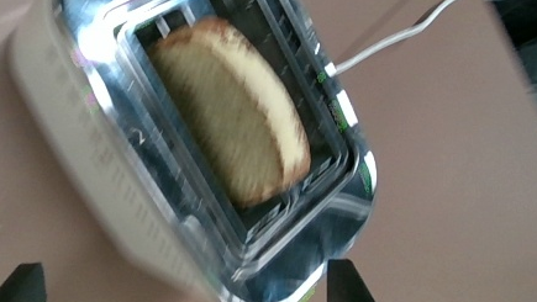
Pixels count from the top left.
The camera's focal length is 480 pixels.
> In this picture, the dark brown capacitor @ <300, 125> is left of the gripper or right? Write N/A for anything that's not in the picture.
N/A
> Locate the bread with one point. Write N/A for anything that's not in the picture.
<232, 111>
